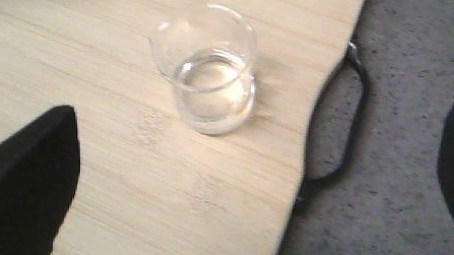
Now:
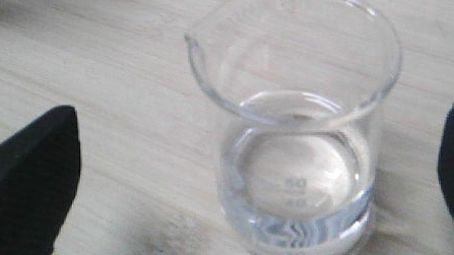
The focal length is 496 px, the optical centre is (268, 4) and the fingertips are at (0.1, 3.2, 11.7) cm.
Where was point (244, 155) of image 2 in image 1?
[186, 80]
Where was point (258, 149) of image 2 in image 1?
[194, 75]
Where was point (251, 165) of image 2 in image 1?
[190, 84]
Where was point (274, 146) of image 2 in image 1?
[202, 73]
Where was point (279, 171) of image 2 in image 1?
[205, 87]
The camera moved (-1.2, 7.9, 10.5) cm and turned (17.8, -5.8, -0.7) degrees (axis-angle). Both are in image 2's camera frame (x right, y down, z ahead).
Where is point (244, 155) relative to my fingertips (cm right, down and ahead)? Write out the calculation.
In image 1: (186, 80)
Lens distortion: small
Corrected for the turn = (186, 80) rotated by (-17.8, 5.8, 0.7) degrees = (230, 249)
Shift in y = 249 - 155 = 94 px
Pixels from centre = 249 - 4 = 245 px
Depth = (focal length · move down - pixels from centre · move ahead) / shift = (496 · 7.9 - 245 · 10.5) / 94 = (3918.4 - 2572.5) / 94 = 1345.9 / 94 = 14.3 cm
Right of the camera = (x - centre x) · depth / focal length = (244 - 268) · 14.3 / 496 = -0.7 cm
Down from the camera = (y - centre y) · depth / focal length = (155 - 4) · 14.3 / 496 = 4.4 cm
From the fingertips = (right, down, depth) - fingertips = (-0.7, 4.4, 14.3) - (0.1, 3.2, 11.7) = (-0.8, 1.2, 2.6) cm
Between the fingers? no
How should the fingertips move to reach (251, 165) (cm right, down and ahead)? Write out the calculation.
In image 1: (190, 84)
Lens distortion: small
Corrected for the turn = (190, 84) rotated by (-17.8, 5.8, 0.7) degrees = (234, 254)
Shift in y = 254 - 165 = 89 px
Pixels from centre = 254 - 4 = 250 px
Depth = (focal length · move down - pixels from centre · move ahead) / shift = (496 · 7.9 - 250 · 10.5) / 89 = (3918.4 - 2625) / 89 = 1293.4 / 89 = 14.5 cm
Right of the camera = (x - centre x) · depth / focal length = (251 - 268) · 14.5 / 496 = -0.5 cm
Down from the camera = (y - centre y) · depth / focal length = (165 - 4) · 14.5 / 496 = 4.7 cm
From the fingertips = (right, down, depth) - fingertips = (-0.5, 4.7, 14.5) - (0.1, 3.2, 11.7) = (-0.6, 1.5, 2.8) cm
Between the fingers? no
